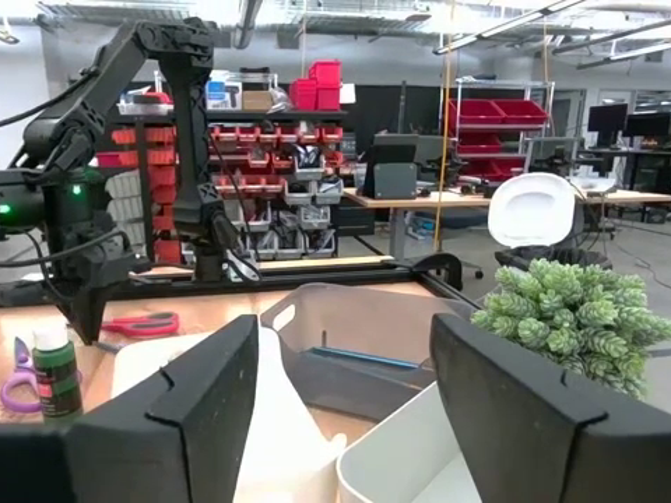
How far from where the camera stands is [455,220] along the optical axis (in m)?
3.432

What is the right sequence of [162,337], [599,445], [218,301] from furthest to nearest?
[218,301] → [162,337] → [599,445]

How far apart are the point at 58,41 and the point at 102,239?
499.0cm

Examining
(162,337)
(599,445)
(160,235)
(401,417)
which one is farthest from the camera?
(160,235)

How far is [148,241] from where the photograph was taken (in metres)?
2.481

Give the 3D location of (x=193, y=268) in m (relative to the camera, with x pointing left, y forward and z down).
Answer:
(0.255, 0.788, 0.031)

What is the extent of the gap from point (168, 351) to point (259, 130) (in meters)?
1.797

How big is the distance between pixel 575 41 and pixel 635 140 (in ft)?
4.235

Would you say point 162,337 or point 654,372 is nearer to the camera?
point 162,337

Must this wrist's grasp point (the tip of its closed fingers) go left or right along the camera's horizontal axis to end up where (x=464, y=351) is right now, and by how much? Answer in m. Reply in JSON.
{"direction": "right", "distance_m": 0.023}

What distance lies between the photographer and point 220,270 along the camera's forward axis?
74.1cm

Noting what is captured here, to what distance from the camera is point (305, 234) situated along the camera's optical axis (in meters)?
2.325

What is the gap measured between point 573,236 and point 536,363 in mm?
2496

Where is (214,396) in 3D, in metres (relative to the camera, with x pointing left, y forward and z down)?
(0.019, 0.068, 0.022)

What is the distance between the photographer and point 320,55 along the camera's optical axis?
4707 mm

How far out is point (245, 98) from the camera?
2.123m

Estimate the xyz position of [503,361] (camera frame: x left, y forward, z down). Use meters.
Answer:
(-0.029, 0.079, 0.019)

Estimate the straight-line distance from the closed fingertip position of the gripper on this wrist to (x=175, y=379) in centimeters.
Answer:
4.9

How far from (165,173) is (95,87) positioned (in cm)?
200.6

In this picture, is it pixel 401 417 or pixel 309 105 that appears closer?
pixel 401 417

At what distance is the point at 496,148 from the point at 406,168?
104.77 inches

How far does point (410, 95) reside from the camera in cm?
493.0

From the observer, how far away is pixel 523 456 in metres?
0.072

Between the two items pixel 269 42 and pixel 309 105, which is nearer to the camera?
pixel 309 105

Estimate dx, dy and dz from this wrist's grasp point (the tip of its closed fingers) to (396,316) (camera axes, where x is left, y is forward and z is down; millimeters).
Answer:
(-66, 408, 55)

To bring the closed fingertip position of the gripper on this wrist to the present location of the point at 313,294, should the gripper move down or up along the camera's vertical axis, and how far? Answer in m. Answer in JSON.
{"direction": "down", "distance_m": 0.032}

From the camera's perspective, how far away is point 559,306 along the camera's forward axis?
1.259 ft
